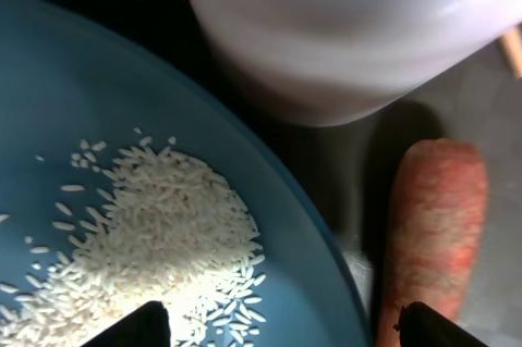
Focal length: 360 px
In the wrist camera frame, the gripper points at the carrot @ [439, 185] by going up.
In the wrist camera frame, the gripper points at the blue bowl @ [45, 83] by going up.
Measured left/right from the fingertips, the carrot sits 4.4 cm right.
